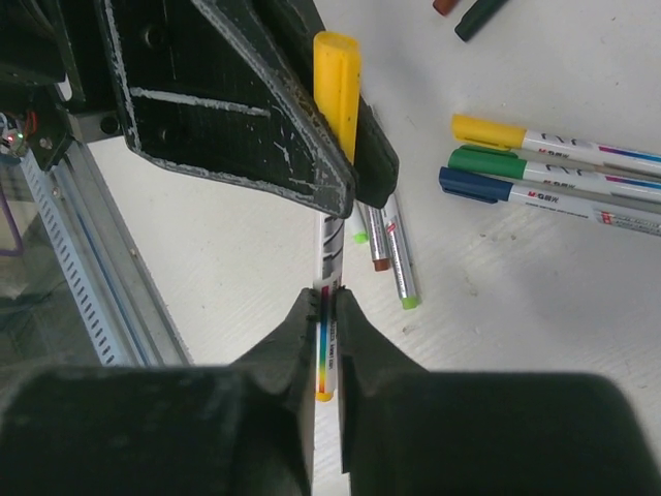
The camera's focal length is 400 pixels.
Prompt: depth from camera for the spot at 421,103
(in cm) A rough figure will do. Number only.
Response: 25

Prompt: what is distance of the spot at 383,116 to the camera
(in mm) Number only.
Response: 266

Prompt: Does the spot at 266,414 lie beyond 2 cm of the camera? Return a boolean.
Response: True

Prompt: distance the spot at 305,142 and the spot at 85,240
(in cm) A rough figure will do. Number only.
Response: 42

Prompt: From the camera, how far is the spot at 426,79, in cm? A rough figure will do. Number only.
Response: 25

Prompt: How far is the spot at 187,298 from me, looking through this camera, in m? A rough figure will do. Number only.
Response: 0.36

